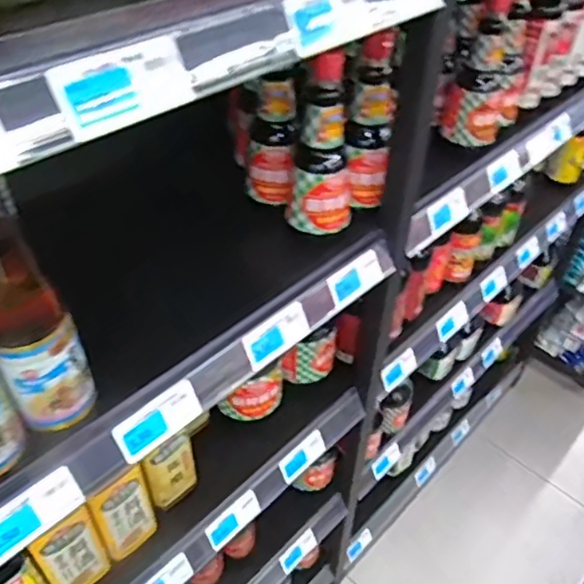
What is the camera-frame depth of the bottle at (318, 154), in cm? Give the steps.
Edges: (319, 55), (318, 236)
Physical size across the view: about 19.3 cm
Apparent size = sqrt((319 - 318)^2 + (236 - 55)^2) = 181 px
Focal length: about 580 px
Distance from the camera = focal length * physical size / apparent size = 580 * 19.3 / 181 = 61.8 cm
